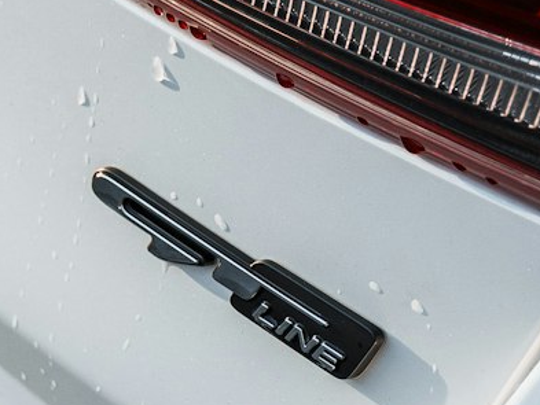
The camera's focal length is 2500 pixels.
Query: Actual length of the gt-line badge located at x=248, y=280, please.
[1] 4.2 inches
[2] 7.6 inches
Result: [1]
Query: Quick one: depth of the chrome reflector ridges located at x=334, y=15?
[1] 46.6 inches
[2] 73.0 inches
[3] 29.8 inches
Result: [3]
